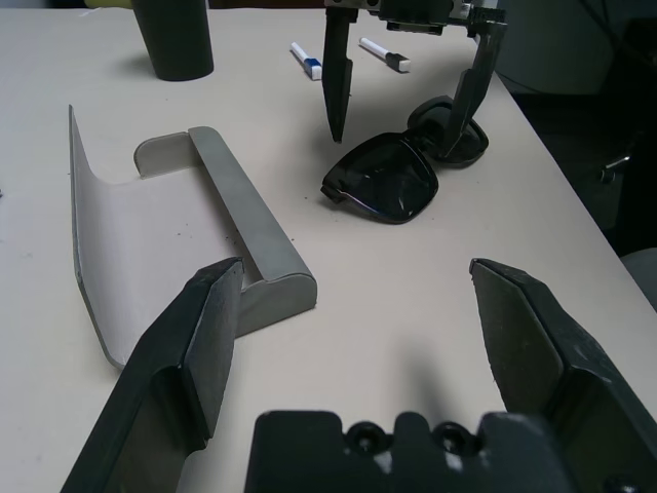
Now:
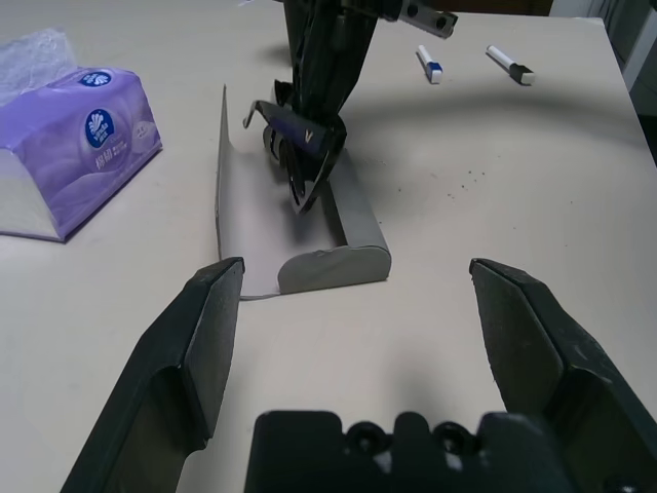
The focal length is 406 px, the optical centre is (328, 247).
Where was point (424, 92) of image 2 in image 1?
[308, 90]
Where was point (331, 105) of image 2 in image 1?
moved
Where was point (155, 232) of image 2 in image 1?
[8, 307]
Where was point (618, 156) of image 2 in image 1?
[505, 131]
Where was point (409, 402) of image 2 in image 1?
hidden
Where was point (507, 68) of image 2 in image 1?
[383, 57]
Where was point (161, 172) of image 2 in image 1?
[6, 224]
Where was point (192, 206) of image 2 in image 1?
[57, 263]
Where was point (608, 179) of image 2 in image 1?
[503, 155]
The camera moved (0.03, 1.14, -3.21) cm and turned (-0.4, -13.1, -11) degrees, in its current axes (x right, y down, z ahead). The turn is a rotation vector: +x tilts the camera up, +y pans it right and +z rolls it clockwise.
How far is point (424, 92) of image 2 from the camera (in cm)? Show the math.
Match in image 1: (308, 90)
Lens distortion: small
Corrected for the turn = (308, 90) rotated by (0.4, 13.1, 11) degrees = (433, 91)
Shift in x = 433 - 424 = 9 px, too small to triangulate
Depth ~ 42.3 cm
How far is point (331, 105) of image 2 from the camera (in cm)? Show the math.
Match in image 1: it moved, so can't triangulate
Depth ~ 22.2 cm
